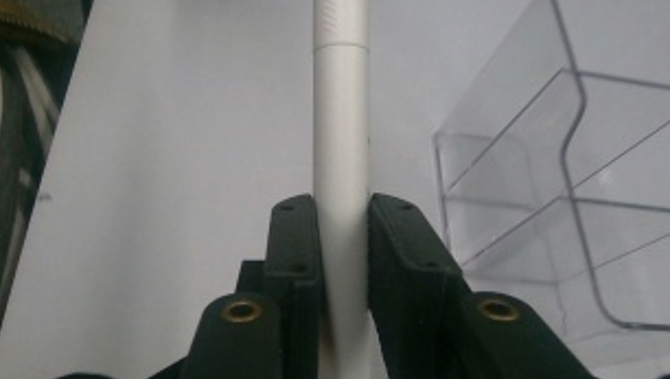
Tell me whether the pen at x=342, y=139 is closer to the camera than the surface at x=44, y=121.
[1] No
[2] Yes
Answer:
2
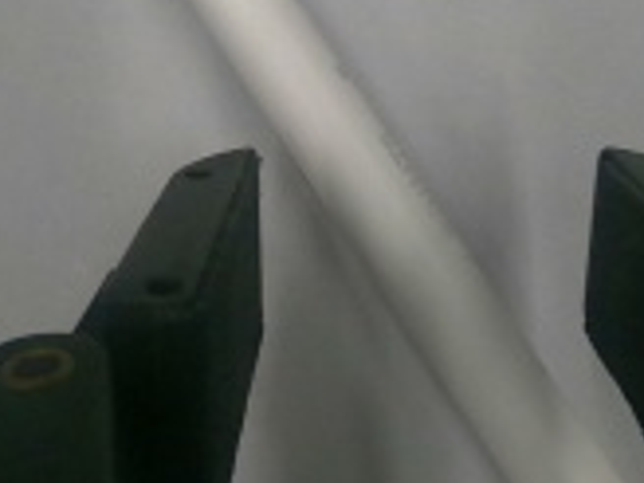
Tell me whether the surface at x=320, y=49 is closer to the camera than the surface at x=139, y=261.
[1] No
[2] Yes
Answer:
1
